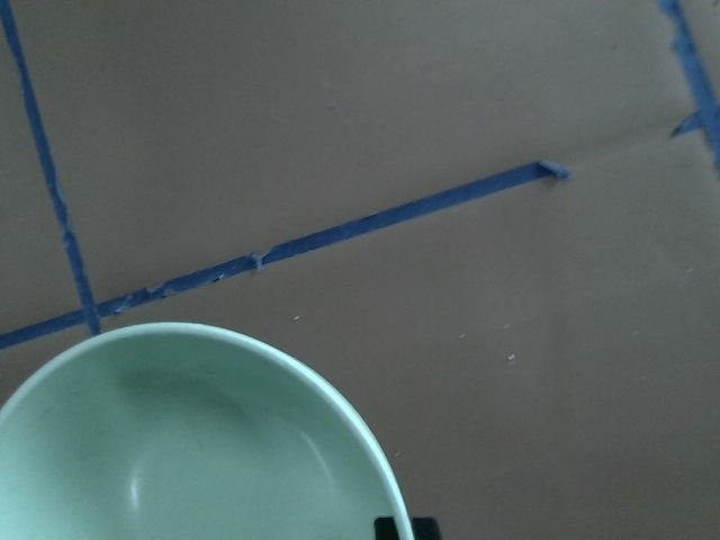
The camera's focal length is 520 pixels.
Tell me the distance from the camera to point <479, 146>. 299 mm.
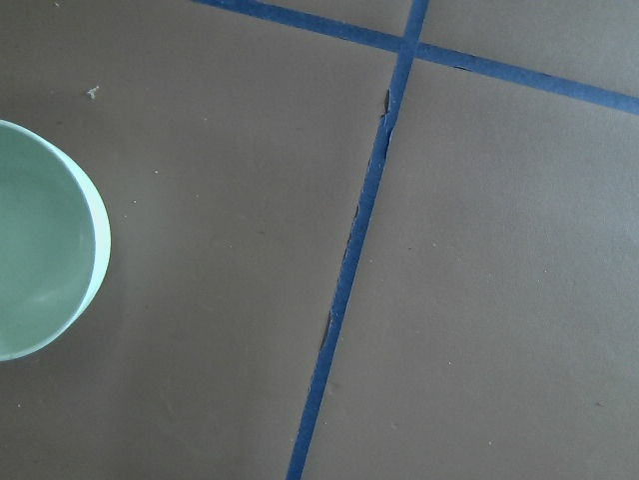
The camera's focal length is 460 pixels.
Tell me the distance from the camera to point <233, 347>. 308 mm.
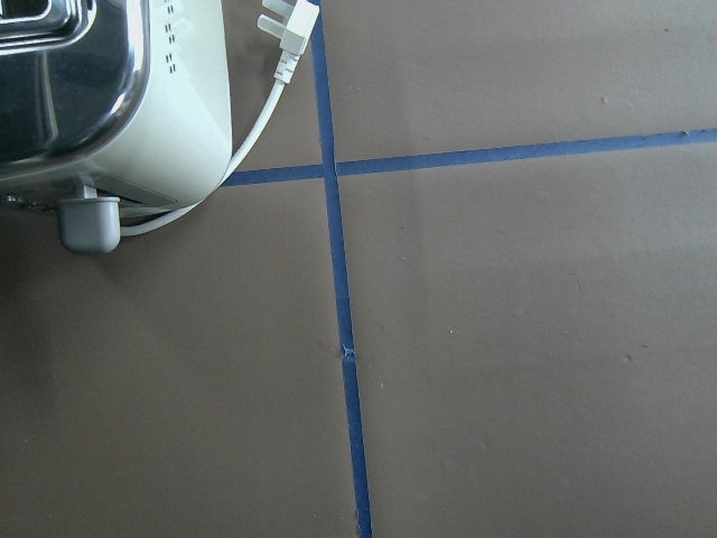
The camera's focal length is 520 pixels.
Tell me the distance from the camera to point <466, 96>. 379 mm.
